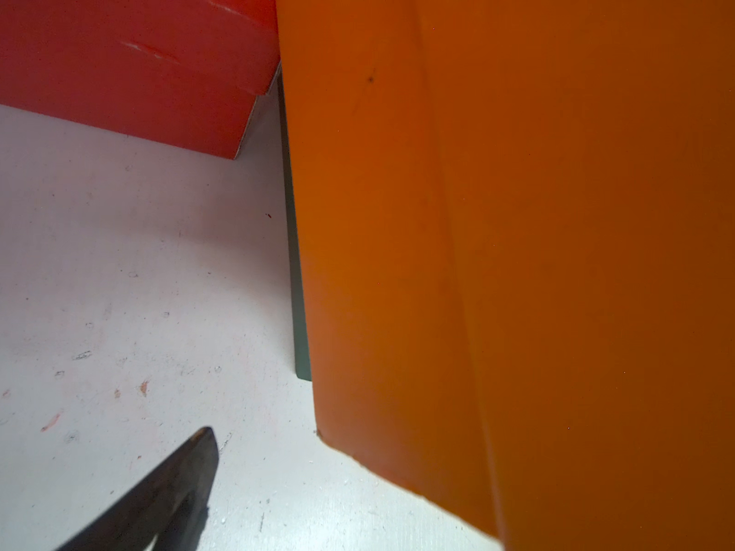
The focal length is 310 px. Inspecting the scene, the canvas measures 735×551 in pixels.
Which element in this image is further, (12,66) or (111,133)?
(111,133)

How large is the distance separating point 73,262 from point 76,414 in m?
0.08

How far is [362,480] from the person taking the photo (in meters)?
0.25

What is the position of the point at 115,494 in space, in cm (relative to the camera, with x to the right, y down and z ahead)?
(-13.6, 11.1, 16.8)

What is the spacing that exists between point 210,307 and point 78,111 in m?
0.13

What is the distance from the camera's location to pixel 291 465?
22.0 cm

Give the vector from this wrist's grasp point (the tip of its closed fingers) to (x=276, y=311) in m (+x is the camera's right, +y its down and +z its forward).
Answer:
(-0.068, -0.024, 0.135)

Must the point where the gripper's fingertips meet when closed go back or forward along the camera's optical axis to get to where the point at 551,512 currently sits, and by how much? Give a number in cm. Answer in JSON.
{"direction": "back", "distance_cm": 5.0}

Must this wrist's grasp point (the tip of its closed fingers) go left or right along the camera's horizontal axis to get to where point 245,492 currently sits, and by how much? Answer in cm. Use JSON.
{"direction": "left", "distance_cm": 7.9}

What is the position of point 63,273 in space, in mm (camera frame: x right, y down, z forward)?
(-169, -1, 170)

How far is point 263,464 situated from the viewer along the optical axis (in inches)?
8.27

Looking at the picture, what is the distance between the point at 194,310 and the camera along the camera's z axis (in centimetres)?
20.2

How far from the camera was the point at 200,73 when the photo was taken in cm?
15.3

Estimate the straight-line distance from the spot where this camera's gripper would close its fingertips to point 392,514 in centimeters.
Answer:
20.9

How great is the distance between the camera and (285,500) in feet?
0.70

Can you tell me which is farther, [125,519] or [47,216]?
[47,216]

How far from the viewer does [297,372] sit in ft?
0.76

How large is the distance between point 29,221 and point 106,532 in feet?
0.61

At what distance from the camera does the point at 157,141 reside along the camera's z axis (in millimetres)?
206

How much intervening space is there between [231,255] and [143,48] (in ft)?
0.39

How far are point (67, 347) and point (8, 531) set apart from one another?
0.08 meters

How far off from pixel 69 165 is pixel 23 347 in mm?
98

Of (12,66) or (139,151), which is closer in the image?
(12,66)

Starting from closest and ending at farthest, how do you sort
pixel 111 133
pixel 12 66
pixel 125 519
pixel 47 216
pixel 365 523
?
1. pixel 125 519
2. pixel 12 66
3. pixel 47 216
4. pixel 111 133
5. pixel 365 523

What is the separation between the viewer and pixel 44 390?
159 mm

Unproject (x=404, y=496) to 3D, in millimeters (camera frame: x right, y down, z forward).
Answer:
(32, 176, 265)

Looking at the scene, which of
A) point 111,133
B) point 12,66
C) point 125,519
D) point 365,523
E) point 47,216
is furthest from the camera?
point 365,523
